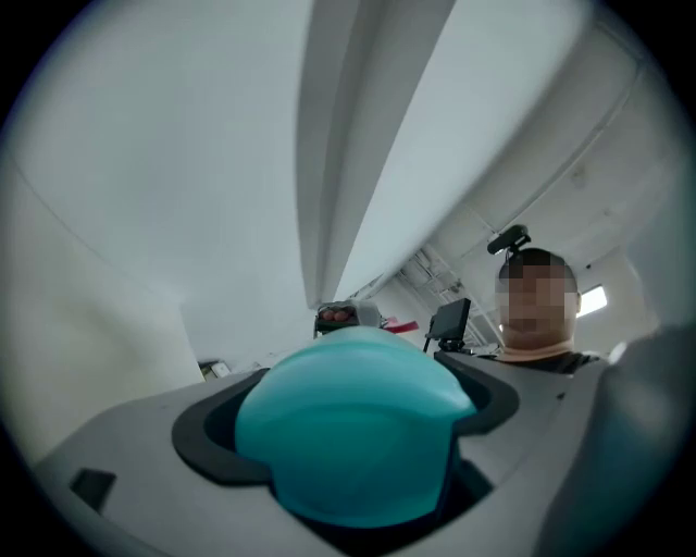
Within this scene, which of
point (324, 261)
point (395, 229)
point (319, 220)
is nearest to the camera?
point (319, 220)

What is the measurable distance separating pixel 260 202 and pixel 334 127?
29.8 centimetres

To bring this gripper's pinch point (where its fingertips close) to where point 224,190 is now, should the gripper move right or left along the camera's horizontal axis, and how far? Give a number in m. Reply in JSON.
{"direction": "left", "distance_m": 0.316}

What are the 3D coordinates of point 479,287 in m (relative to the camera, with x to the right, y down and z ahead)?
(1.838, 0.155, 2.007)

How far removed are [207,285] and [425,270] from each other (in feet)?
8.47

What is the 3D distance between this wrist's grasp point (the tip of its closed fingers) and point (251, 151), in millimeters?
451

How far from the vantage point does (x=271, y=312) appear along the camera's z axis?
45.11 inches

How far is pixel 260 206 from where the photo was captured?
0.43 meters

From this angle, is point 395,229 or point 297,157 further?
point 395,229

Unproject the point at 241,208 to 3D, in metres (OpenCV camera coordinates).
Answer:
(-0.304, -0.193, 0.393)

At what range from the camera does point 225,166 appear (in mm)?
275

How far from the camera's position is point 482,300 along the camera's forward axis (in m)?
2.04

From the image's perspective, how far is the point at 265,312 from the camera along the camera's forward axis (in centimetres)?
107.8

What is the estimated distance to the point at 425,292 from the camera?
8.847 ft

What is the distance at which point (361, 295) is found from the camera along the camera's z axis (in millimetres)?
2308

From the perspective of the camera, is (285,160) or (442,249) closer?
(285,160)

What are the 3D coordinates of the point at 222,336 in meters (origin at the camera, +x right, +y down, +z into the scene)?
(-0.852, 0.398, 0.897)

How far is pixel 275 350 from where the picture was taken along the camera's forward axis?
78.10 inches

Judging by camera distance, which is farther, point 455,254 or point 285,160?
point 455,254

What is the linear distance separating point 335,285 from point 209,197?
33.89 inches

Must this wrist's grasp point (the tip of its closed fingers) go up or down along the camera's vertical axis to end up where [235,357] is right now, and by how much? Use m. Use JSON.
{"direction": "down", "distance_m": 0.786}

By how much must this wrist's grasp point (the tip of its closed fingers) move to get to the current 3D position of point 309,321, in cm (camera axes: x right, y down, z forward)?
(-52.4, 50.6, 187.9)

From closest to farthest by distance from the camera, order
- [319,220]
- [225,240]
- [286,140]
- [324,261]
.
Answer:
[286,140] → [225,240] → [319,220] → [324,261]

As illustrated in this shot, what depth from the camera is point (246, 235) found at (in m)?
0.48

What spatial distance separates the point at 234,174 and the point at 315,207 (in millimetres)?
327

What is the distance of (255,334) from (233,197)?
4.168 ft
